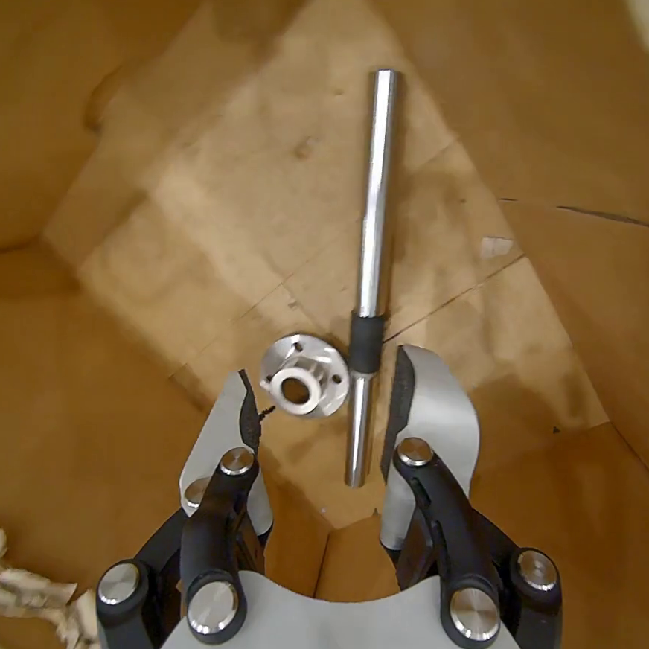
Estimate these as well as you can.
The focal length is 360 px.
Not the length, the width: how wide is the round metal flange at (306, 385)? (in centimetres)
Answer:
5.6 centimetres.
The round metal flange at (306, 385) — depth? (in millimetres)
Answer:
212 millimetres.
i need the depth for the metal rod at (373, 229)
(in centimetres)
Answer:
16.3 centimetres.
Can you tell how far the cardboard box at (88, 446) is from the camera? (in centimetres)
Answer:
18.2 centimetres.
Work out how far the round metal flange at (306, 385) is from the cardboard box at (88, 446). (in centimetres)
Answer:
11.4 centimetres.
